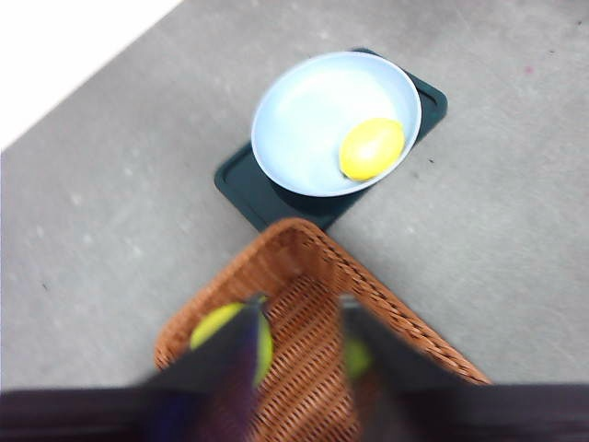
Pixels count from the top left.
Answer this for the image: point [301, 366] closer to the camera than point [158, 233]? Write 1 for yes and 0 for no. 1
So how far away from us is point [332, 261] in this picture? Tell me briefly. Looks like 0.389 meters.
Report the depth value at point [244, 145]. Tell me briefly. The depth is 0.549 meters.
